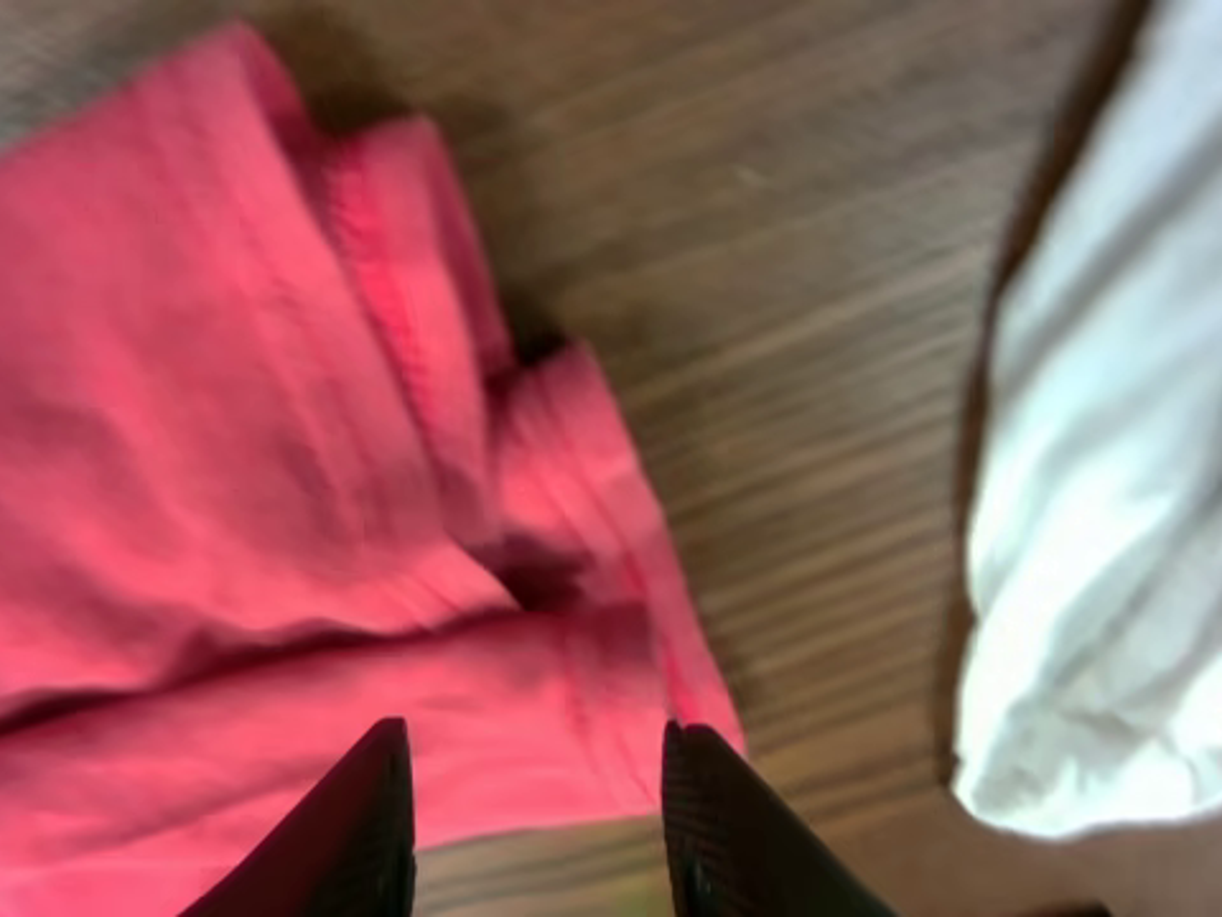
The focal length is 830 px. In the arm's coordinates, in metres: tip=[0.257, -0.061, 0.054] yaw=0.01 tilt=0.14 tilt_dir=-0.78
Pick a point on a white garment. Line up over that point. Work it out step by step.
White garment: at (1172, 673)
Going straight down, the gripper lands at: (531, 528)
Gap right in the picture ~ 0.133 m
Gap up in the picture ~ -0.045 m
Picture right, in the arm's axes = (cos(yaw), sin(yaw)) = (cos(0.01), sin(0.01)) = (1.000, 0.010)
Picture up, in the arm's axes = (-sin(yaw), cos(yaw)) = (-0.010, 1.000)
Move = gap right * picture right + gap up * picture up = 0.133 * (1.000, 0.010) + (-0.045) * (-0.010, 1.000) = (0.133, -0.044) m
New position = tip + move = (0.257, -0.061) + (0.133, -0.044) = (0.390, -0.105) m
Distance to move = sqrt(0.133**2 + (-0.044)**2) = 0.140 m
Lined up already (within 0.02 m)? 0.140 >= 0.02, so no
